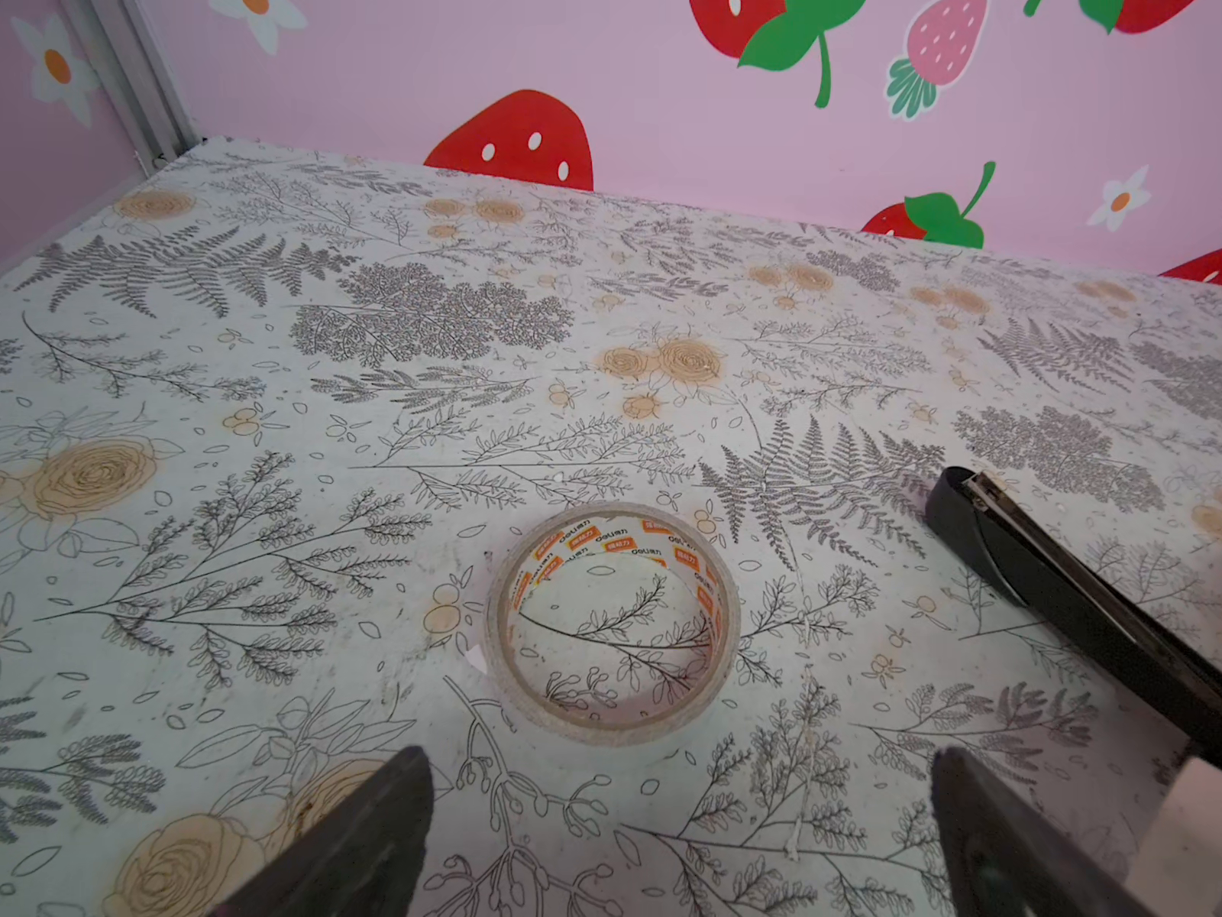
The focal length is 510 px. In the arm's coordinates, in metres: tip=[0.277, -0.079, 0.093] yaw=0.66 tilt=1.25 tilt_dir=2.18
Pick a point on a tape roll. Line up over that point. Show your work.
Tape roll: pixel (612, 597)
Where the gripper would land: (637, 875)
Gap right in the image ≈ -0.016 m
Gap up in the image ≈ 0.088 m
Image right, in the arm's axes = (cos(yaw), sin(yaw)) = (cos(0.66), sin(0.66)) = (0.790, 0.613)
Image up, in the arm's axes = (-sin(yaw), cos(yaw)) = (-0.613, 0.790)
Move = gap right · image right + gap up · image up = -0.016 · (0.790, 0.613) + 0.088 · (-0.613, 0.790) = (-0.067, 0.060) m
Target = tip + move = (0.277, -0.079) + (-0.067, 0.060) = (0.210, -0.019) m
Length of the move = √((-0.067)² + 0.060²) = 0.090 m
Lined up before the move (within 0.02 m)? 0.090 ≥ 0.02, so no
